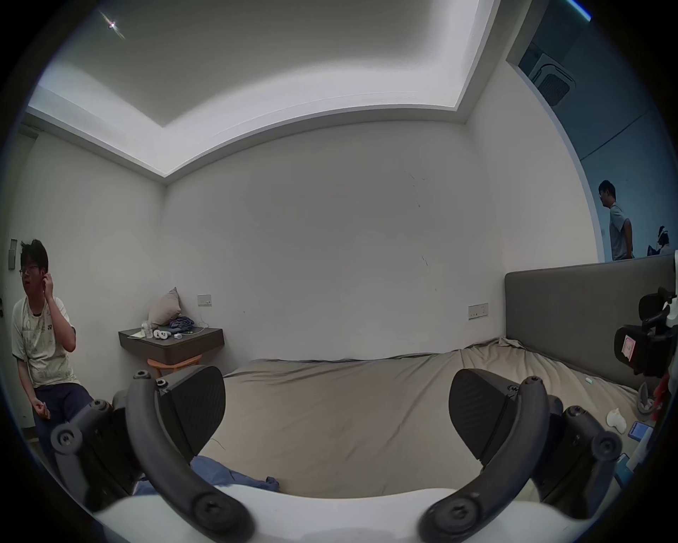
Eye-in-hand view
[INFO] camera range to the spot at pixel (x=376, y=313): 1.33m.
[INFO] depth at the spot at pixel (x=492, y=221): 1.22m.
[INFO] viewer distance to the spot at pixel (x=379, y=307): 1.33m.
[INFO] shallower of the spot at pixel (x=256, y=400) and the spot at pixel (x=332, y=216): The spot at pixel (x=256, y=400).
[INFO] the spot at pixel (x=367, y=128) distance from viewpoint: 1.40m.
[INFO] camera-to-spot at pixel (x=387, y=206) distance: 1.35m.
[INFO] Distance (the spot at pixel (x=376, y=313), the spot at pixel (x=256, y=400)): 0.91m.
